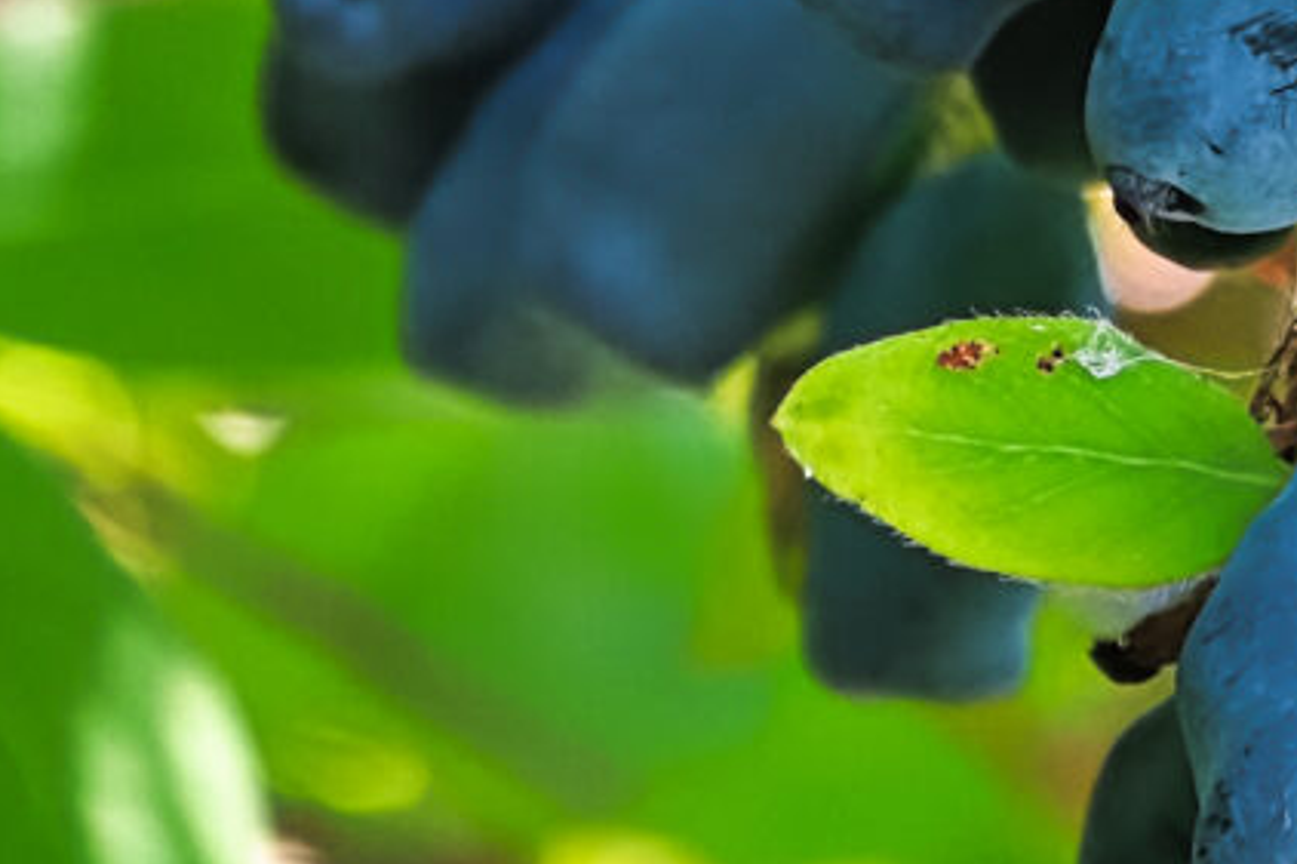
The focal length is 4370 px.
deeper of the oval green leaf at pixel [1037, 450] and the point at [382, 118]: the point at [382, 118]
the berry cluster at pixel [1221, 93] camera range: 5.7 inches
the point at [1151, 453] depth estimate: 6.0 inches
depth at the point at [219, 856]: 8.2 inches
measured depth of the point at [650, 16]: 7.1 inches
